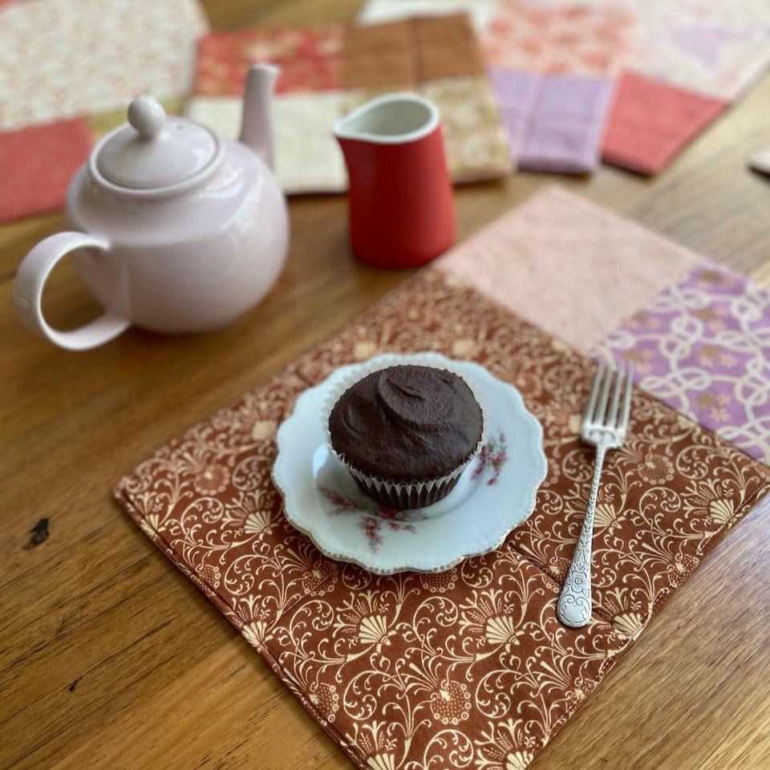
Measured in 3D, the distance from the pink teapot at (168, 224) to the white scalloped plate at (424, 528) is 0.23 m.
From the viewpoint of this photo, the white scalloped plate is 0.65 m away.
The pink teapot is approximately 0.18 m in width.
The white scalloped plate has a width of 0.14 m.
